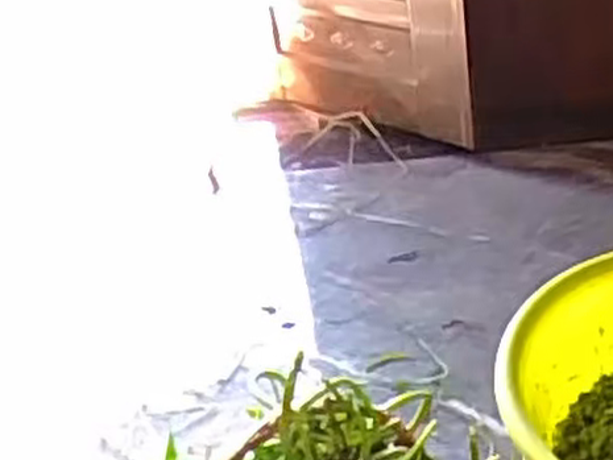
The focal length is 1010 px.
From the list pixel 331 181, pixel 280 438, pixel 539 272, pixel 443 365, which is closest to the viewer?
pixel 280 438

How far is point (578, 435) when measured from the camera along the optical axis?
923 mm

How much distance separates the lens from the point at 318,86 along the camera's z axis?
2387mm

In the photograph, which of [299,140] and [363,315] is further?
[299,140]

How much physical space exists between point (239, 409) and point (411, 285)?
44.8 cm

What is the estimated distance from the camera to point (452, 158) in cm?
219.5

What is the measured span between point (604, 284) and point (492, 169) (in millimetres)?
1136

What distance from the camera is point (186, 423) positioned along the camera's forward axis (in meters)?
1.41

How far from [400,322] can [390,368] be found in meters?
0.14

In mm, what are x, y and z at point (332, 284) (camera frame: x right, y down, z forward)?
(47, 94, 1771)

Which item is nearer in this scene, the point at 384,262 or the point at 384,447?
the point at 384,447

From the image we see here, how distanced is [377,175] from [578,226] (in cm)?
48.4

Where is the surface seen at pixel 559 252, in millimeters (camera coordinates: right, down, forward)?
(460, 41, 1800)

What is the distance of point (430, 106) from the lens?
8.027 ft

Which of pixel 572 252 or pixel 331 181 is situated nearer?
pixel 572 252

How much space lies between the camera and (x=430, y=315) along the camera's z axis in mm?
1620

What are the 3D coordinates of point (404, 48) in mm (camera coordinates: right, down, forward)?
(226, -421, 2326)

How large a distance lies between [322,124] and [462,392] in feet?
3.53

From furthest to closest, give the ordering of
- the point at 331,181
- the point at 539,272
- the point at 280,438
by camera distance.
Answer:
the point at 331,181 → the point at 539,272 → the point at 280,438

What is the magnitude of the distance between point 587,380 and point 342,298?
2.452 feet

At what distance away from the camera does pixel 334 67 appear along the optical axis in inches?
93.17

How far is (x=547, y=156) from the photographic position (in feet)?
7.31

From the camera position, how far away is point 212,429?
1.37 meters
